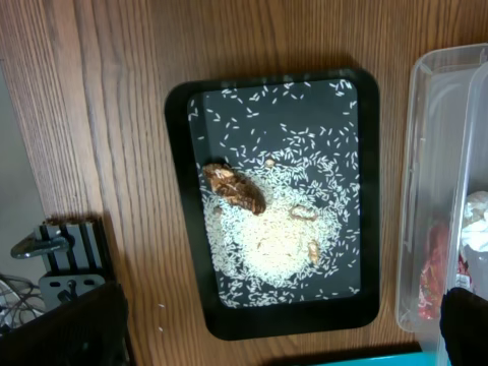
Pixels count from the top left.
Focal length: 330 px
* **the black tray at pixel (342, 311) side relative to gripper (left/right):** right
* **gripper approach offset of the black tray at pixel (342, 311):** 21.6 centimeters
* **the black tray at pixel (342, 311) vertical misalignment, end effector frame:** down: 23.8 centimeters
